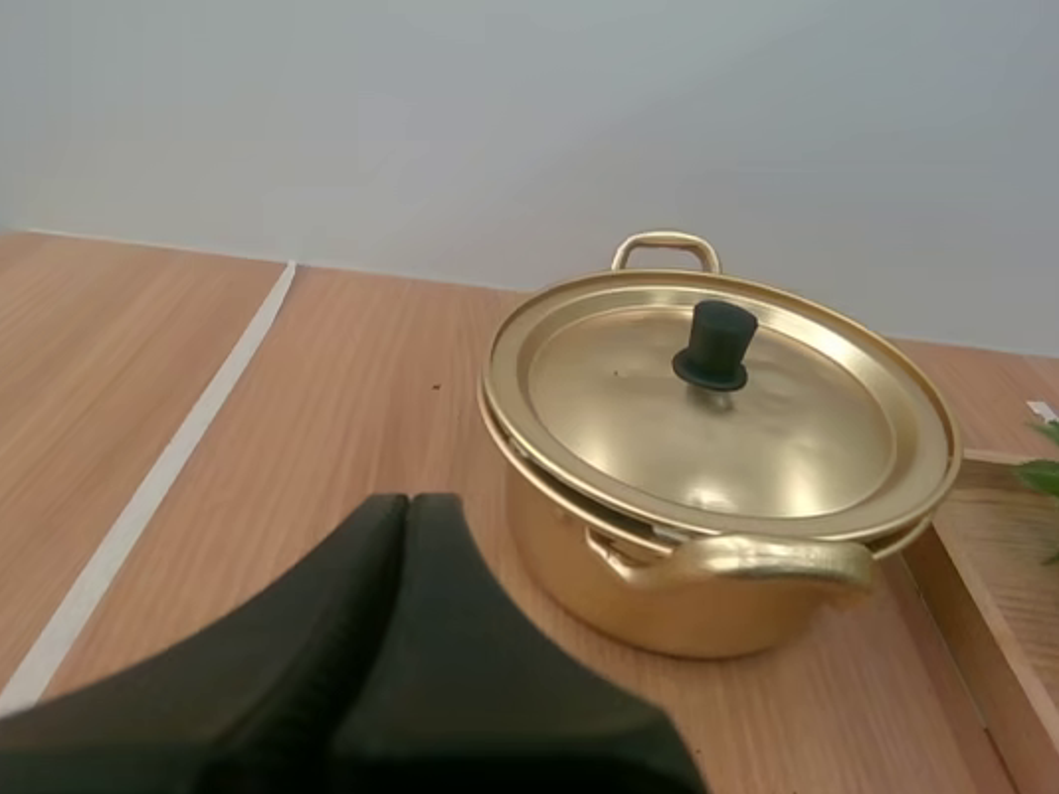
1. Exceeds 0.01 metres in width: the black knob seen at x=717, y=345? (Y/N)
Y
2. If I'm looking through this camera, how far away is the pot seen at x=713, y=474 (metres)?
0.245 metres
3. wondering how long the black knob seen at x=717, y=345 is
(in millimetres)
32 millimetres
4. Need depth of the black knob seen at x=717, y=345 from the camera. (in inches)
10.7 inches
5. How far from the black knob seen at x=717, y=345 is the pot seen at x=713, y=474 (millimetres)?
50 millimetres
